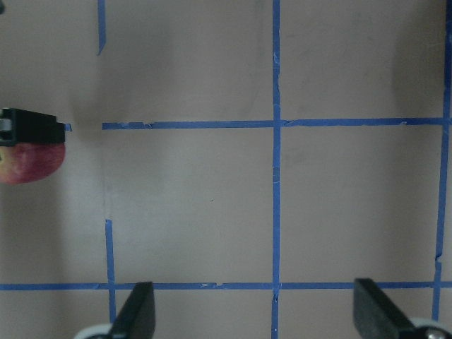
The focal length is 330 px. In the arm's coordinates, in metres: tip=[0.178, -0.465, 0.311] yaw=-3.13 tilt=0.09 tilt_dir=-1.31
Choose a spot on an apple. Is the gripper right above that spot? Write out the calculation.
Apple: pixel (25, 162)
Going straight down, the gripper lands at: (241, 203)
Gap right in the picture: about -0.231 m
Gap up in the picture: about 0.066 m
Picture right, in the arm's axes = (cos(yaw), sin(yaw)) = (cos(-3.13), sin(-3.13)) = (-1.000, -0.012)
Picture up, in the arm's axes = (-sin(yaw), cos(yaw)) = (0.012, -1.000)
Move = gap right * picture right + gap up * picture up = -0.231 * (-1.000, -0.012) + 0.066 * (0.012, -1.000) = (0.232, -0.063) m
Goal = tip + move = (0.178, -0.465) + (0.232, -0.063) = (0.410, -0.528) m
Length of the move = sqrt(0.232^2 + (-0.063)^2) = 0.240 m
Lined up (within 0.02 m)? 0.240 >= 0.02, so no
